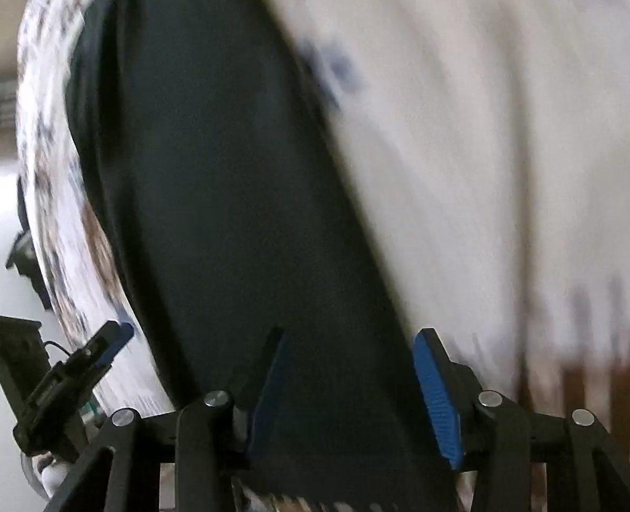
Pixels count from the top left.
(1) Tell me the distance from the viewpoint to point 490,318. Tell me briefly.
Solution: Roughly 128 mm from the viewpoint.
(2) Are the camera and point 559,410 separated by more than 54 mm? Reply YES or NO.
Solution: YES
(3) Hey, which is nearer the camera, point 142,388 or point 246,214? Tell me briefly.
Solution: Should be point 246,214.
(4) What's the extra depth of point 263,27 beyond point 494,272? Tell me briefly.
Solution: Approximately 27 mm.
